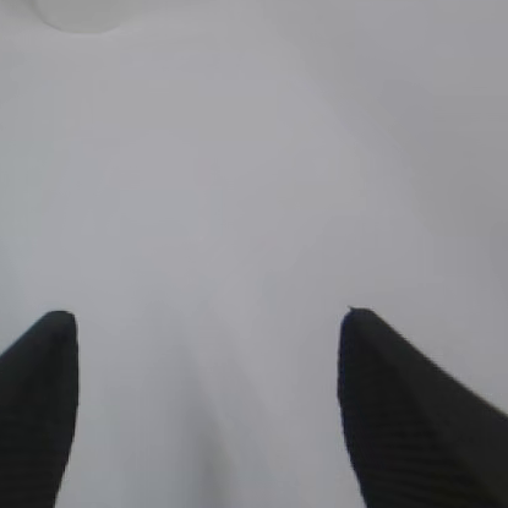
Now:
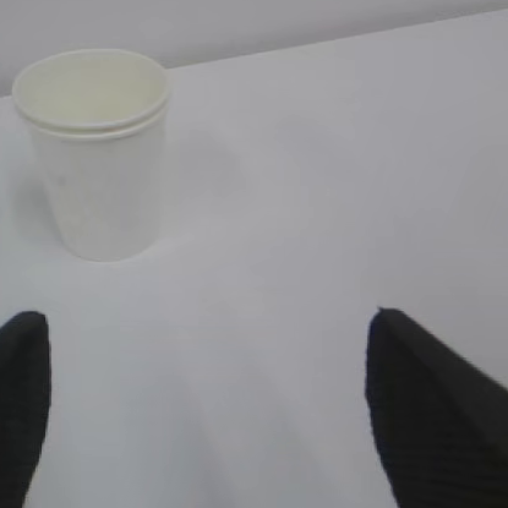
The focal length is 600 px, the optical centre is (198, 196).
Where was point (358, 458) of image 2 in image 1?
[272, 174]
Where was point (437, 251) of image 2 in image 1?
[369, 51]
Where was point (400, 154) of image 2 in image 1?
out of view
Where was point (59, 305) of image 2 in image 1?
[32, 56]
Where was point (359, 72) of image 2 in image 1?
out of view
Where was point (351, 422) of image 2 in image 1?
[272, 153]
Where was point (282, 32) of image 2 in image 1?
out of view
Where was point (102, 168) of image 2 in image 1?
out of view
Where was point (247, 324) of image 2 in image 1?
[197, 86]
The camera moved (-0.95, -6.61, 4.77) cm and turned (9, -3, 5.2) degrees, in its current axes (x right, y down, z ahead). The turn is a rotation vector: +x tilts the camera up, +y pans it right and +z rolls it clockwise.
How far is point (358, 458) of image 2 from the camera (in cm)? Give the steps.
Match in image 1: (272, 174)
Lens distortion: small
With the camera's turn undone = (272, 174) rotated by (-9, 3, -5.2) degrees = (307, 261)
Parallax in y = 261 - 458 = -197 px
Pixels from centre = 261 - 196 = 65 px
Depth = (focal length · move down - pixels from centre · move ahead) / parallax = (600 · (-6.61) - 65 · 4.77) / (-197) = (-3966 - 310.05) / (-197) = -4276.05 / (-197) = 21.7 cm
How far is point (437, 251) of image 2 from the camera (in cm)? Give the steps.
Match in image 1: (369, 51)
Lens distortion: small
With the camera's turn undone = (369, 51) rotated by (-9, 3, -5.2) degrees = (389, 130)
Parallax in y = 130 - 251 = -121 px
Pixels from centre = 130 - 196 = -66 px
Depth = (focal length · move down - pixels from centre · move ahead) / parallax = (600 · (-6.61) - (-66) · 4.77) / (-121) = (-3966 - (-314.82)) / (-121) = -3651.18 / (-121) = 30.2 cm
